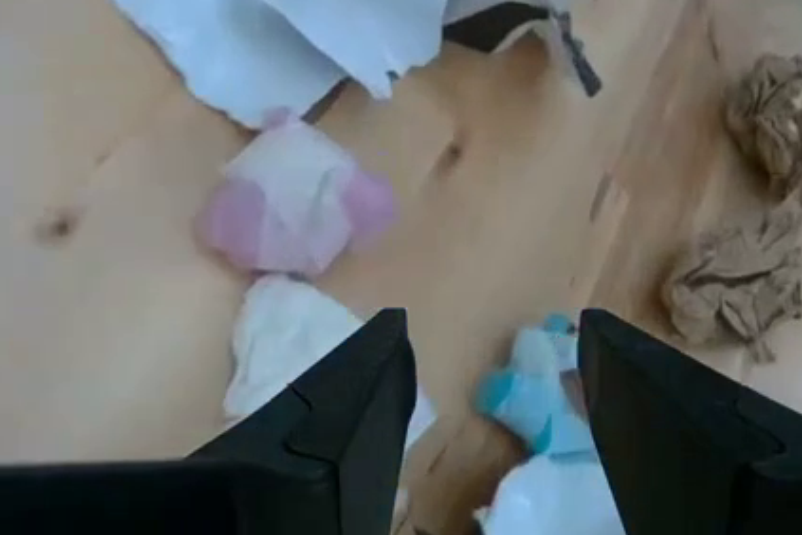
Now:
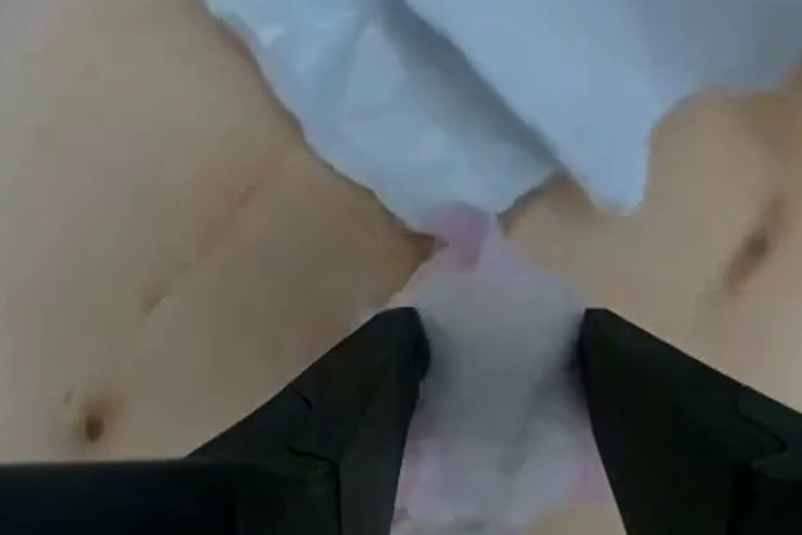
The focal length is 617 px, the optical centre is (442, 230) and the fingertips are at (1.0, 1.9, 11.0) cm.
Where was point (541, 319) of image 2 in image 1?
[328, 166]
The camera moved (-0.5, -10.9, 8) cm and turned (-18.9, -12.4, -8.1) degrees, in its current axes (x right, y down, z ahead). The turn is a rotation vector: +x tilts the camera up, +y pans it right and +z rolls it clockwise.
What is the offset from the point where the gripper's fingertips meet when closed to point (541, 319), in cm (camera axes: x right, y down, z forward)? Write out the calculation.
Same point in image 1: (328, 166)
Lens distortion: small
Without the rotation = (328, 166) rotated by (18.9, 12.4, 8.1) degrees = (485, -60)
Parallax in y = -60 − 319 = -379 px
Pixels from centre = -60 − 230 = -290 px
Depth = (focal length × move down − pixels from centre × move ahead) ÷ parallax = (617 × (-10.9) − (-290) × 8) ÷ (-379) = (-6725.3 − (-2320)) ÷ (-379) = -4405.3 ÷ (-379) = 11.6 cm
Right of the camera = (x − centre x) × depth ÷ focal length = (541 − 442) × 11.6 ÷ 617 = 1.9 cm
Down from the camera = (y − centre y) × depth ÷ focal length = (319 − 230) × 11.6 ÷ 617 = 1.7 cm
Offset = (right, down, depth) − fingertips = (1.9, 1.7, 11.6) − (1.0, 1.9, 11.0) = (0.9, -0.2, 0.6) cm
Between the fingers? maybe
